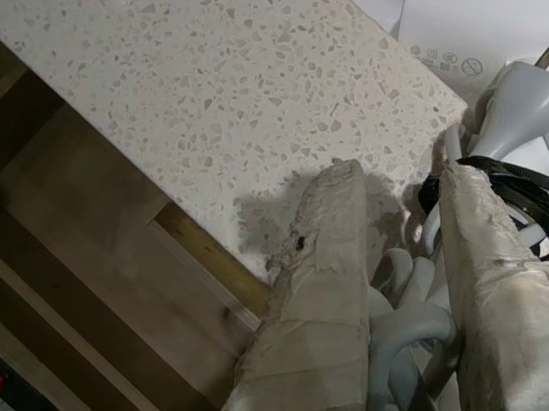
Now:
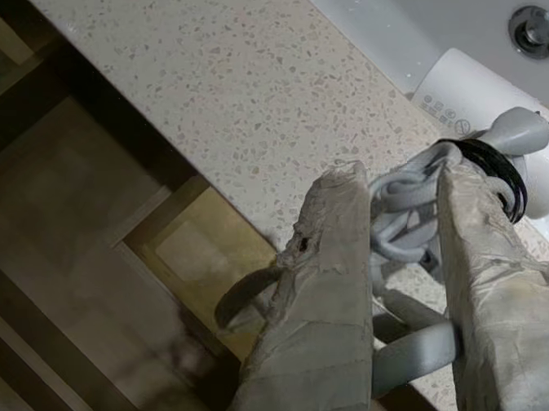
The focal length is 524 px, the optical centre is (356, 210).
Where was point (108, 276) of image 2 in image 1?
[150, 254]
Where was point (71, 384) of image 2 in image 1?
[118, 365]
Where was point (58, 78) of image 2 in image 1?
hidden
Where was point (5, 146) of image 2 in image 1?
[39, 126]
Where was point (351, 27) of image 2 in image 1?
out of view
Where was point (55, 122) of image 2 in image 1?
hidden
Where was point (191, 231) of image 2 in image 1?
hidden
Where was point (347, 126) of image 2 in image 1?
[324, 94]
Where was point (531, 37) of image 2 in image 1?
out of view
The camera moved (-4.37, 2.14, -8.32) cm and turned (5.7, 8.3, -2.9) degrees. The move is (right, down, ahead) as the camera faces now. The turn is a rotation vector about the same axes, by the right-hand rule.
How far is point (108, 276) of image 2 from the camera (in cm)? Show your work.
Same point in image 1: (150, 254)
Lens distortion: small
Corrected for the turn = (150, 254) rotated by (-5.7, -8.3, 2.9) degrees = (49, 299)
Disparity in x = 49 − 108 = -59 px
Pixels from centre = 49 − 356 = -307 px
Depth = (focal length × move right − pixels from centre × move ahead) / disparity = (524 × (-4.37) − (-307) × (-8.32)) / (-59) = (-2289.88 − 2554.24) / (-59) = -4844.12 / (-59) = 82.1 cm
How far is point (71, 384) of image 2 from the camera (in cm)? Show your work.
Same point in image 1: (118, 365)
Lens distortion: small
Corrected for the turn = (118, 365) rotated by (-5.7, -8.3, 2.9) degrees = (-2, 424)
Disparity in x = -2 − 71 = -73 px
Pixels from centre = -2 − 356 = -358 px
Depth = (focal length × move right − pixels from centre × move ahead) / disparity = (524 × (-4.37) − (-358) × (-8.32)) / (-73) = (-2289.88 − 2978.56) / (-73) = -5268.44 / (-73) = 72.2 cm
